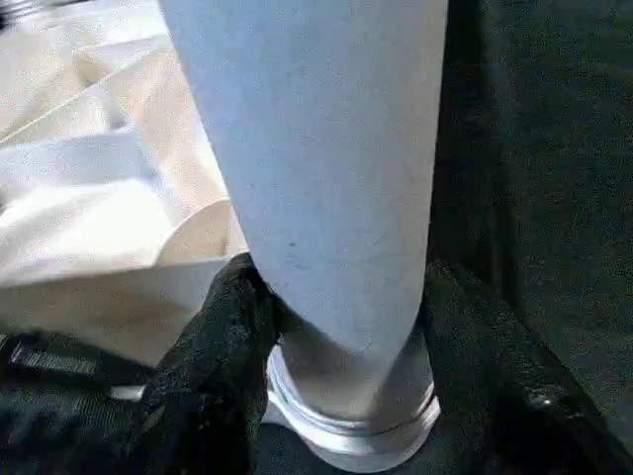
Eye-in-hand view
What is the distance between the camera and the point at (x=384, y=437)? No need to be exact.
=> Looks like 12 cm.
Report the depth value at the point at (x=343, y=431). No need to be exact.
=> Roughly 12 cm.
